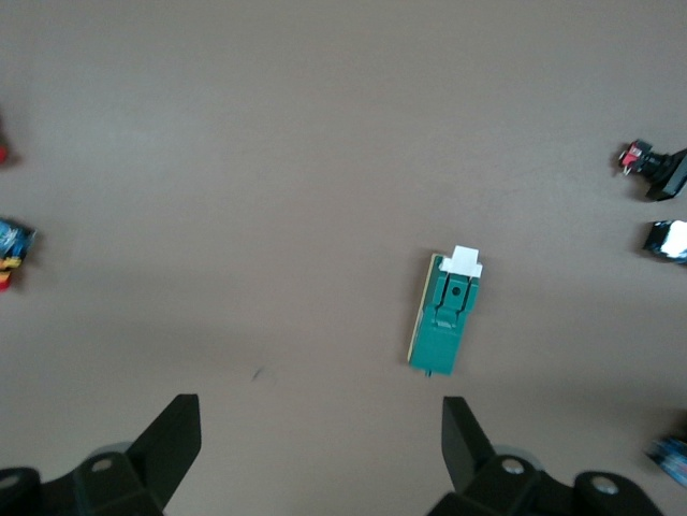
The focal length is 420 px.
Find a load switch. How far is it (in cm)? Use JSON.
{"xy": [447, 321], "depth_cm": 41.6}
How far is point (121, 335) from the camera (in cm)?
45.9
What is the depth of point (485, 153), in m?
0.435
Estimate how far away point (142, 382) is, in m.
0.463
